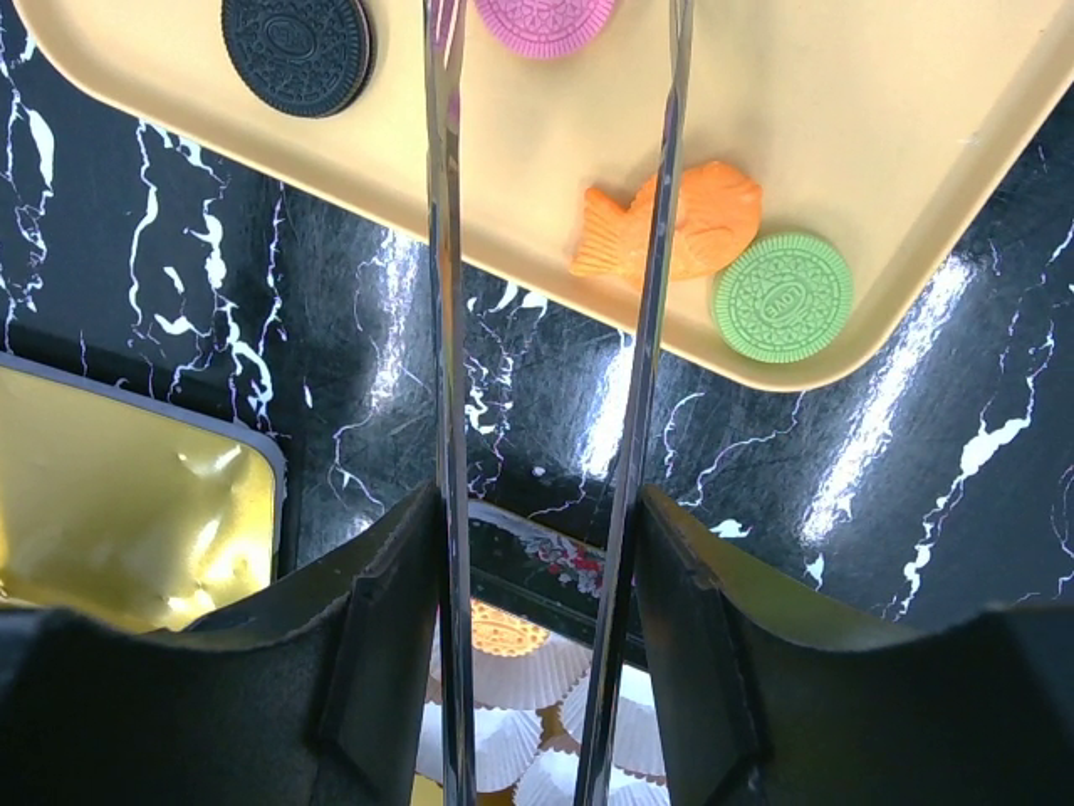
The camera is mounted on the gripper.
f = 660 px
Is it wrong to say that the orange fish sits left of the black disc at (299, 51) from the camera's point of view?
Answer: yes
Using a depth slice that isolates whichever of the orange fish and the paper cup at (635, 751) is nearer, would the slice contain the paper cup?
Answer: no
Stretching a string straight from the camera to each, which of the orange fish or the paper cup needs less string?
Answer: the orange fish
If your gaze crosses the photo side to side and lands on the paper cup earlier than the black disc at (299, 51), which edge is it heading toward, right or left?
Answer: left
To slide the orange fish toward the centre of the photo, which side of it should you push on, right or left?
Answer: right
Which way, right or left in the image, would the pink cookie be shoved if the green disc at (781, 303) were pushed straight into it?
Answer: left
